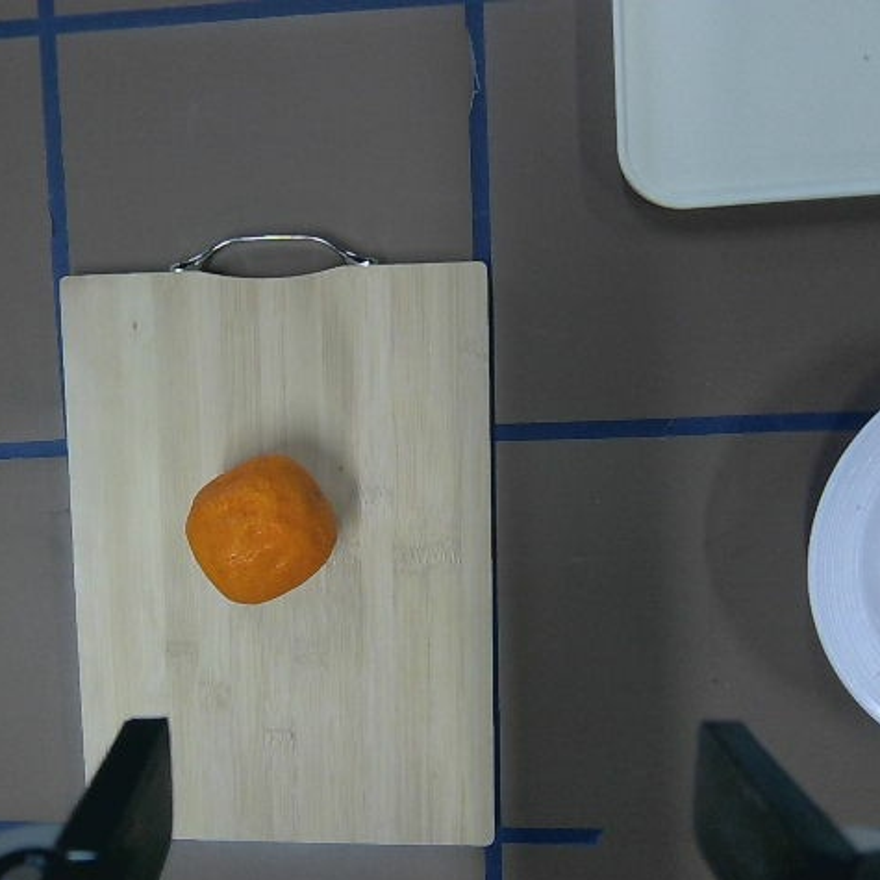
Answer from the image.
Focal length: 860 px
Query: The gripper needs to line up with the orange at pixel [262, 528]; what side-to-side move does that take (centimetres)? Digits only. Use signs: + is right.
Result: -6.0
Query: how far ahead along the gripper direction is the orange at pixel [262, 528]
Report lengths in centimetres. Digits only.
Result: 26.2
